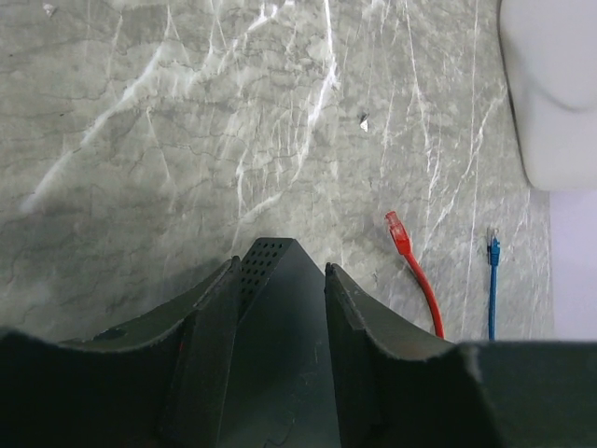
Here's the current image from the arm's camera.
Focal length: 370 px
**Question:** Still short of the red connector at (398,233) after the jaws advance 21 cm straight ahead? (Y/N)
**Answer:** N

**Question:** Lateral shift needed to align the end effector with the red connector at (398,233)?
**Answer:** The side offset from the fingertips to the red connector at (398,233) works out to 79 mm to the right.

